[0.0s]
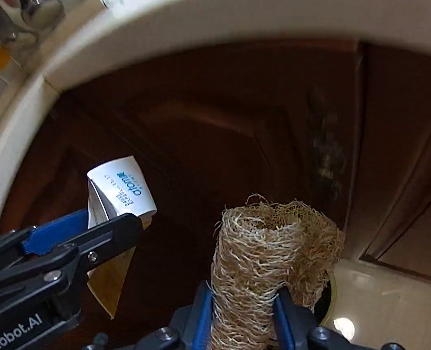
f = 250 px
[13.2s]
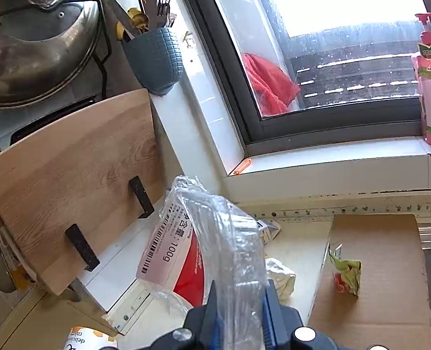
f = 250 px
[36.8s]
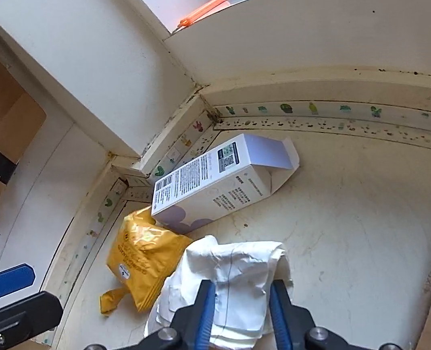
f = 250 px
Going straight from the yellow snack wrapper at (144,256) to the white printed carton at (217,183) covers 7.3 cm.
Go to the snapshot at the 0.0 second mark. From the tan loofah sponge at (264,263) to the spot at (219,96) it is 13.9 cm.
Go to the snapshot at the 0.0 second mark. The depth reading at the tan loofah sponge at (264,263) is 9.6 cm.
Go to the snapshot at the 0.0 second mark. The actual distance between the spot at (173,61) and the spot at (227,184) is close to 27.4 cm.
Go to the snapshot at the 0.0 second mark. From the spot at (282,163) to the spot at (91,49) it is 21.7 cm.
